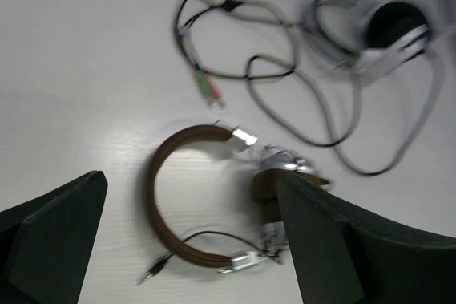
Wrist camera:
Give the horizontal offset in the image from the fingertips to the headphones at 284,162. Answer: Right: 9.5 centimetres
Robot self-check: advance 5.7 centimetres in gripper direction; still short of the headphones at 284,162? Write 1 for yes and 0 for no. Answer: 1
